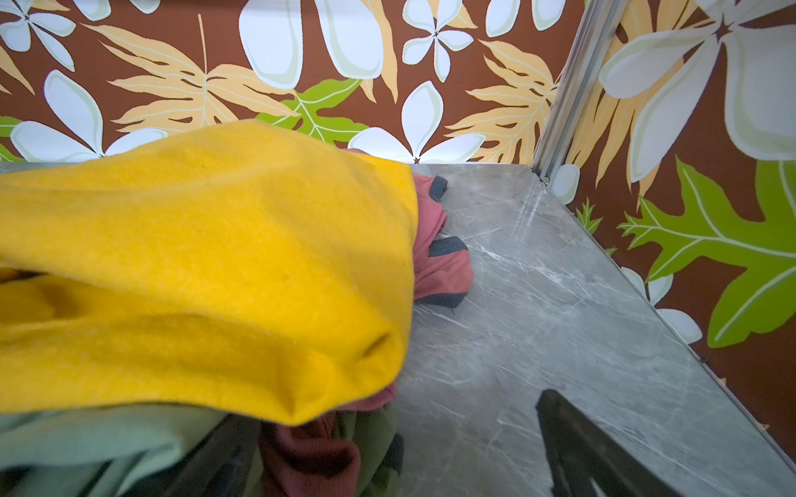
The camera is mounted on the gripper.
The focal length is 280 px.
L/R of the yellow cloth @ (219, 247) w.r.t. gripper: left
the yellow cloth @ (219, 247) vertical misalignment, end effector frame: up: 44 mm
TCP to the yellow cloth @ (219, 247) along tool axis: 26 mm
